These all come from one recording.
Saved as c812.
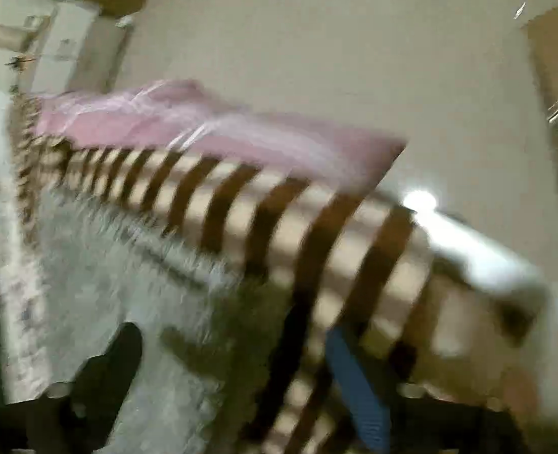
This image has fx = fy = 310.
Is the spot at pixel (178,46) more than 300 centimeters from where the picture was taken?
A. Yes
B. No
B
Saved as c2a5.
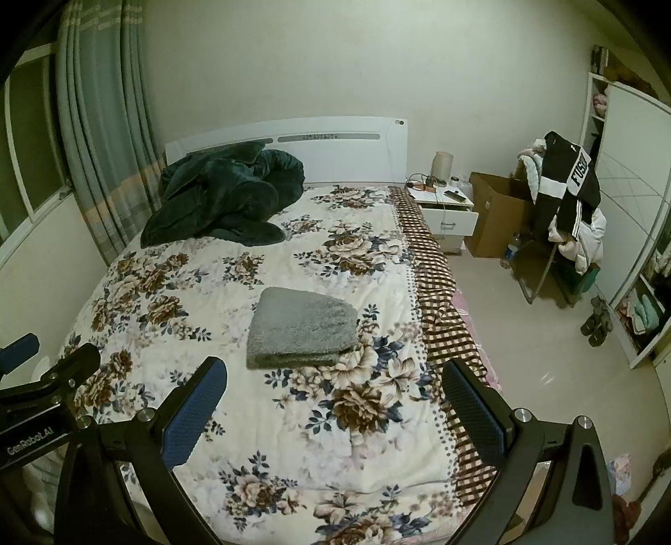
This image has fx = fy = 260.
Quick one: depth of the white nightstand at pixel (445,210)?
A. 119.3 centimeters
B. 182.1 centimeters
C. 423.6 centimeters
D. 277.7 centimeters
B
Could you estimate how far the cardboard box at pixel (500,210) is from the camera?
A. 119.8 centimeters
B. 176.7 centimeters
B
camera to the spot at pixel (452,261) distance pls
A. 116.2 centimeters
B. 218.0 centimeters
B
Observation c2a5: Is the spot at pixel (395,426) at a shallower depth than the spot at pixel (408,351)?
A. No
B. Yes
B
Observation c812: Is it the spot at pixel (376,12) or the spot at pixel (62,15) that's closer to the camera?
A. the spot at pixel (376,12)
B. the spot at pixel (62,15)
A
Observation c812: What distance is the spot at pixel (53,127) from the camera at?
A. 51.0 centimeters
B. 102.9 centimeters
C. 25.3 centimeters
A
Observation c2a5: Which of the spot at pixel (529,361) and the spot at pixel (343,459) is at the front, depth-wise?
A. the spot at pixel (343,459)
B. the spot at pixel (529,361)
A
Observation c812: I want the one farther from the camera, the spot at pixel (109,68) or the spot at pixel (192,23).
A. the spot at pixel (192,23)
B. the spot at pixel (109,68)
B
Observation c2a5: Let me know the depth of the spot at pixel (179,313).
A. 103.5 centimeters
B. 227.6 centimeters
A
